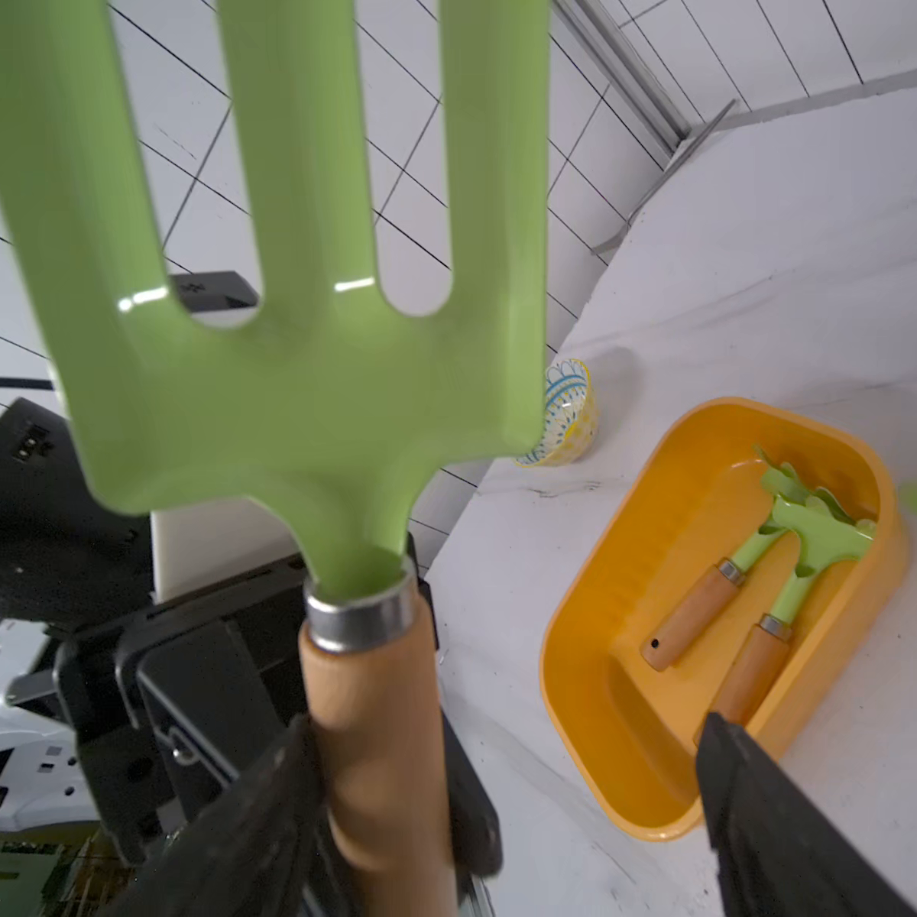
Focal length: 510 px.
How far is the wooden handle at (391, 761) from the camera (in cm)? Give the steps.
True size ≈ 2.0 cm
Edge pixels: (324, 770), (443, 755)
Size in pixels = √((443 - 324)² + (770 - 755)²) = 120 px
Depth = focal length × true size / size in pixels = 510 × 2.0 / 120 = 8.5 cm
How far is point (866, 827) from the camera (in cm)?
26.1
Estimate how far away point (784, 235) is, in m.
0.476
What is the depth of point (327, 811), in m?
0.091
